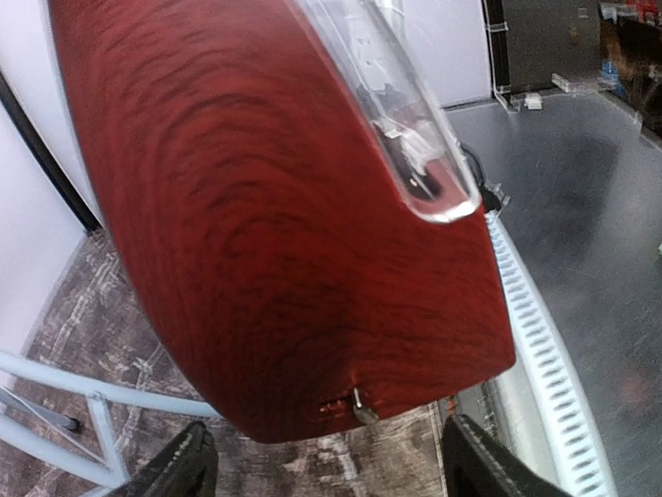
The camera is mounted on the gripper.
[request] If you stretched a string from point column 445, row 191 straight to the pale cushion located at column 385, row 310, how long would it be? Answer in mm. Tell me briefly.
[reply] I don't see the pale cushion anywhere in the frame.
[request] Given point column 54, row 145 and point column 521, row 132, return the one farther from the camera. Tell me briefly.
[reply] Point column 54, row 145 sits farther back.
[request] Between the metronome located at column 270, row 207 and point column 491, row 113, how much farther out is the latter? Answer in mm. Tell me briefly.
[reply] Point column 491, row 113 is farther by 528 millimeters.
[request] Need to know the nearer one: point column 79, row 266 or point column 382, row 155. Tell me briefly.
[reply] Closer: point column 382, row 155
